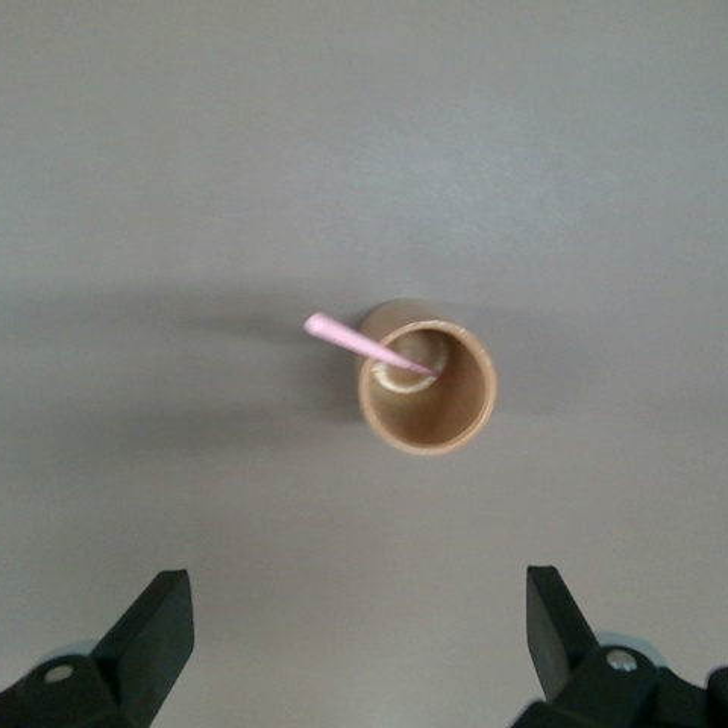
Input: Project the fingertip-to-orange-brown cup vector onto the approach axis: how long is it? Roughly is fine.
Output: Roughly 10 inches
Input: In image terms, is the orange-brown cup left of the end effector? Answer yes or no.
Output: No
